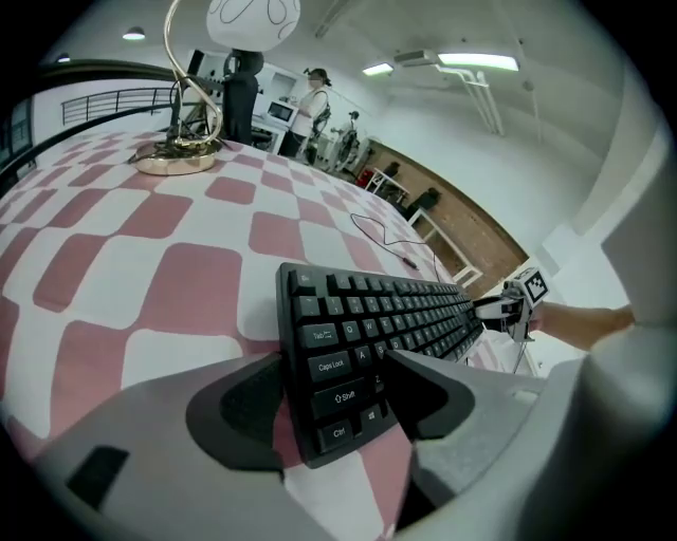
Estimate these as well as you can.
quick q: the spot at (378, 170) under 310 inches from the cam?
Yes.
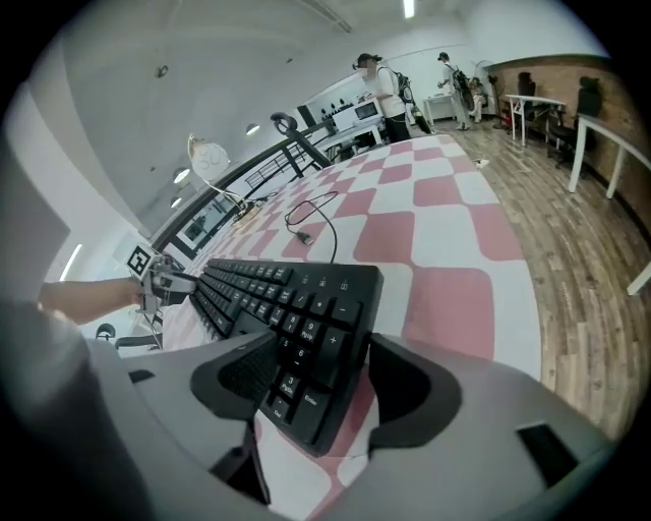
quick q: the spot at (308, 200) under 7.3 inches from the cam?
No.
